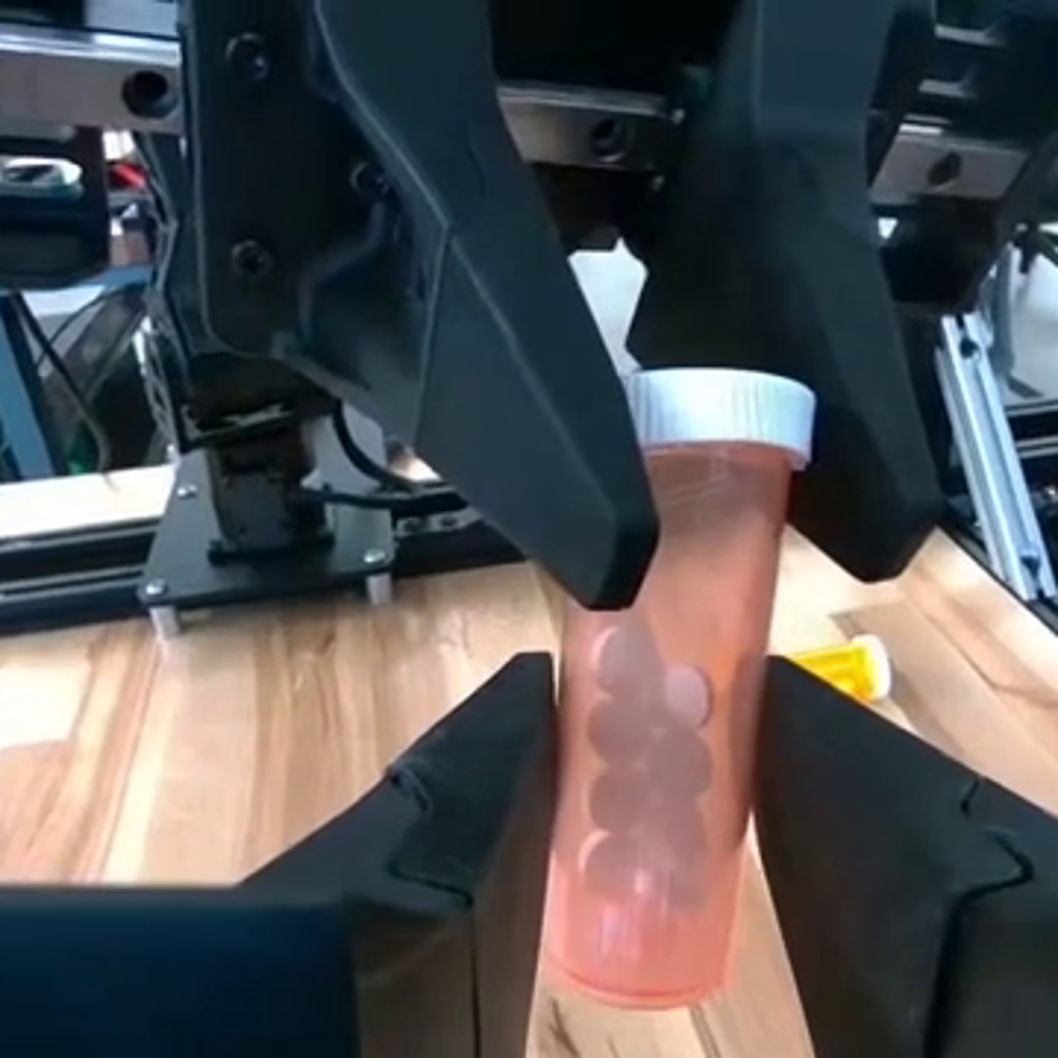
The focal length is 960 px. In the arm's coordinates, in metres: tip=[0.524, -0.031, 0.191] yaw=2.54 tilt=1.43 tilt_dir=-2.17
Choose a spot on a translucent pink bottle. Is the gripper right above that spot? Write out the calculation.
Translucent pink bottle: at (645, 771)
Where the gripper would land: (667, 703)
Gap right in the image ≈ -0.004 m
Gap up in the image ≈ -0.014 m
Image right, in the arm's axes = (cos(yaw), sin(yaw)) = (cos(2.54), sin(2.54)) = (-0.824, 0.566)
Image up, in the arm's axes = (-sin(yaw), cos(yaw)) = (-0.566, -0.824)
Move = gap right × image right + gap up × image up = -0.004 × (-0.824, 0.566) + (-0.014) × (-0.566, -0.824) = (0.011, 0.009) m
New position = tip + move = (0.524, -0.031) + (0.011, 0.009) = (0.535, -0.022) m
Length of the move = √(0.011² + 0.009²) = 0.014 m
Lined up (within 0.02 m)? 0.014 < 0.02, so yes
